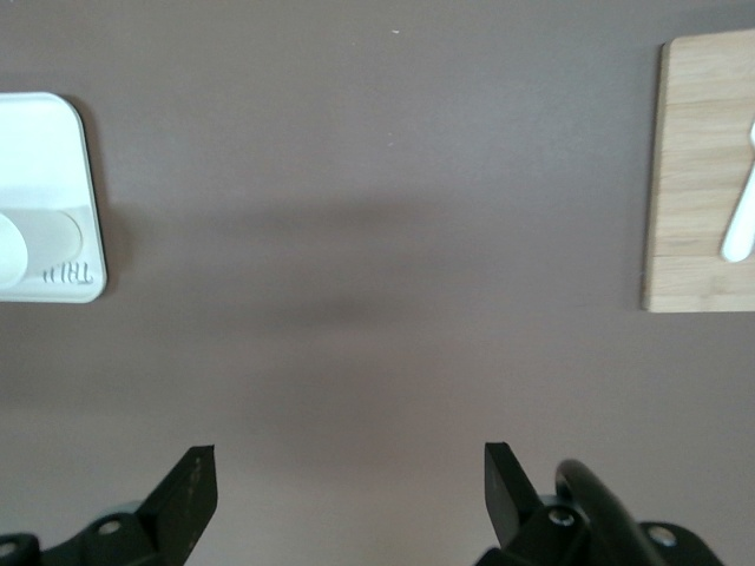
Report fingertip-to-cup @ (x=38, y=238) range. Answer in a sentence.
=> Distance from the claw tips to the cup @ (x=38, y=238) is estimated at 435 millimeters.
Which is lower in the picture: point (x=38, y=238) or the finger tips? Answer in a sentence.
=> In the picture, the finger tips appear lower than point (x=38, y=238).
